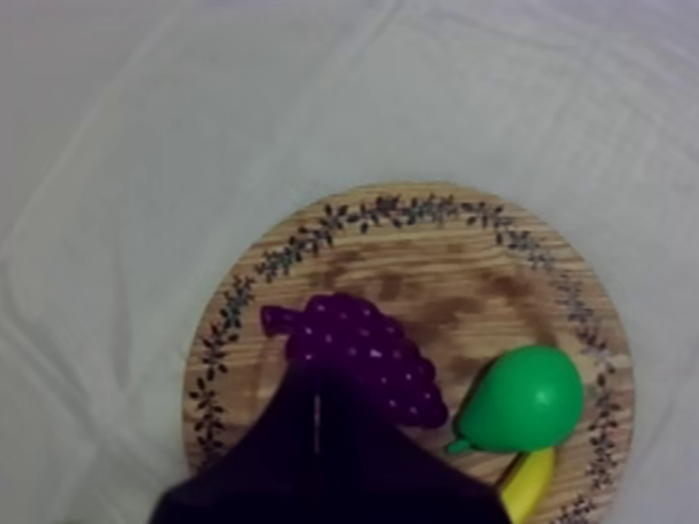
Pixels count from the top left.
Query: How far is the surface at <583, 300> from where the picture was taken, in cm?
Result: It's roughly 35.6 centimeters from the lens.
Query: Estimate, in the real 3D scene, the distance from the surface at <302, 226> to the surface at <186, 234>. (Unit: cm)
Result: About 9.9 centimeters apart.
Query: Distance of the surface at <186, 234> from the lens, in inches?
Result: 16.6 inches from the camera.
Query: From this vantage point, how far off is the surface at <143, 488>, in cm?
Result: 37.6 centimeters.
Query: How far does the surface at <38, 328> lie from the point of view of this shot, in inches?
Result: Depth: 16.6 inches.
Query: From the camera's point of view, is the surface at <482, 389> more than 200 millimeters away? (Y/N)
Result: Y
